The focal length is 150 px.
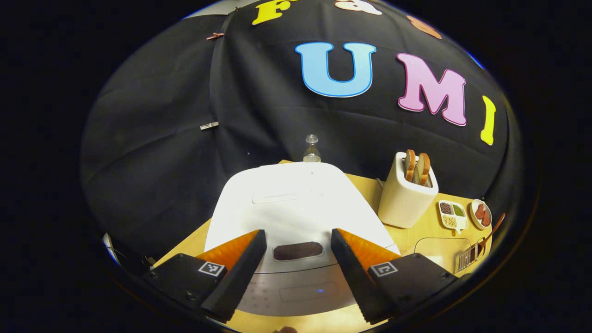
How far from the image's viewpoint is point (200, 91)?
1.725ft

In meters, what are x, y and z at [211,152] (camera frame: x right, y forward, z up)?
(-0.461, 0.693, 0.105)

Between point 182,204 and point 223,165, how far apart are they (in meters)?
0.354

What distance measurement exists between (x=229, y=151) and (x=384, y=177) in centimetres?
76.6

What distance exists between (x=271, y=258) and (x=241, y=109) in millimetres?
693

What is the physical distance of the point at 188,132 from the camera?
1.829 ft

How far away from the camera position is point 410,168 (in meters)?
0.282

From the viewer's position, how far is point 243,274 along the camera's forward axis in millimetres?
78

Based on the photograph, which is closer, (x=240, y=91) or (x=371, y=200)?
(x=371, y=200)

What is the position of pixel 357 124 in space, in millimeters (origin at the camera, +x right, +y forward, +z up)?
(226, 498, 191)

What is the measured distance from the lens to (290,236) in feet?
0.559

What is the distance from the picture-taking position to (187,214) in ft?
2.057

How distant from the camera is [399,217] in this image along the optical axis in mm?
296

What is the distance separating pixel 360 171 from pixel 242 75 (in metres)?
0.726

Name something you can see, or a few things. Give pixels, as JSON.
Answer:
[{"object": "rice cooker", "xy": [296, 217]}]

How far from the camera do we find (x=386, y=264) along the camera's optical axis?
65 millimetres

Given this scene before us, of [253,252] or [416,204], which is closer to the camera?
[253,252]

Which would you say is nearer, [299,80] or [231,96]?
[299,80]
